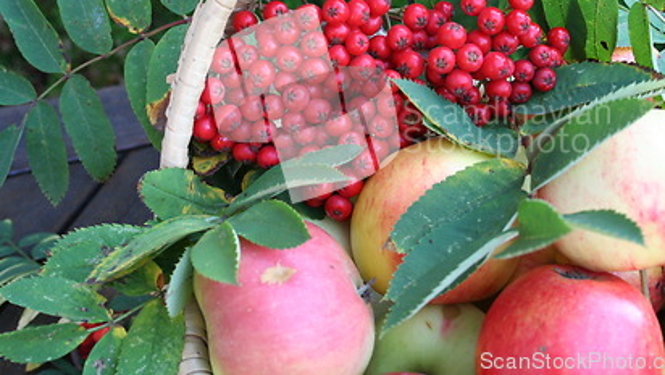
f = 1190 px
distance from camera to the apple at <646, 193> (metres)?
0.431 m

